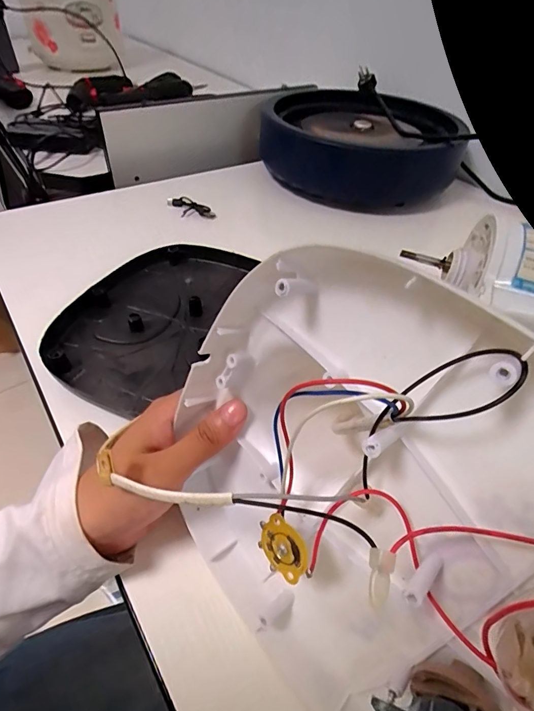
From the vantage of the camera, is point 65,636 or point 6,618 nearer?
point 6,618

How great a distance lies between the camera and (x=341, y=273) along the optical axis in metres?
0.169

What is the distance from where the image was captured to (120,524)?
203 mm

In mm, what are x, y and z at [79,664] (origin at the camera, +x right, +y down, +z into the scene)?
(-171, 283, 364)

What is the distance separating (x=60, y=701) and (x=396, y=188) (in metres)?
0.665

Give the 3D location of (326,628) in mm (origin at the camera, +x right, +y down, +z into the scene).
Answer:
(31, 142, 208)

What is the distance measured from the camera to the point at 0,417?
3.916ft

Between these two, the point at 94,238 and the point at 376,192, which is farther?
the point at 94,238

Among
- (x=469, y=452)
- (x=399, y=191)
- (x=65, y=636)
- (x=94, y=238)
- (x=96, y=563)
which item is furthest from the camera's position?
(x=94, y=238)

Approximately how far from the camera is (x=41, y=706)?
12.98 inches

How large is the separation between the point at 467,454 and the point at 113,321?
1.037 feet

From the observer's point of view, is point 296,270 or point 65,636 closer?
point 296,270

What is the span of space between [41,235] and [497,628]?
2.117ft

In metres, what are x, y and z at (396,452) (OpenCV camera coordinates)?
(0.055, 0.041, 0.171)

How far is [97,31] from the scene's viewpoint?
97.1 centimetres

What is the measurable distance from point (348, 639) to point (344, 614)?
0.012 m

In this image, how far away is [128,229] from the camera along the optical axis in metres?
0.631

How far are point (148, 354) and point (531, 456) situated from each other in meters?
0.288

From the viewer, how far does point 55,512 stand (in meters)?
0.205

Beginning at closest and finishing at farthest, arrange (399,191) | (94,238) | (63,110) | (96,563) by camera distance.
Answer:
(96,563) → (399,191) → (94,238) → (63,110)

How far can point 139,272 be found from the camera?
427 millimetres

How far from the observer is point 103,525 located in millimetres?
200

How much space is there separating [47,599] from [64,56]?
122.5cm
